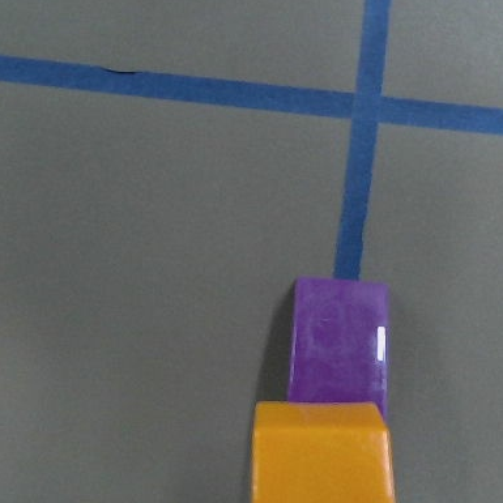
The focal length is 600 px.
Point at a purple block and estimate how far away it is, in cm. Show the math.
Position in the image: (340, 341)
Edge pixels: (291, 343), (388, 350)
Span in the image = sqrt((388 - 291)**2 + (350 - 343)**2) = 97 px
Physical span ~ 3.1 cm
Distance = focal length * physical span / span in the image = 600 * 3.1 / 97 = 19.2 cm
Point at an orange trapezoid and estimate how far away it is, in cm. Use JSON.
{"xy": [320, 480], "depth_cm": 14.1}
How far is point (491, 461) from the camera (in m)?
0.219
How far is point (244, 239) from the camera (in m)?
0.228
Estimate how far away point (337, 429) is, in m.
0.146
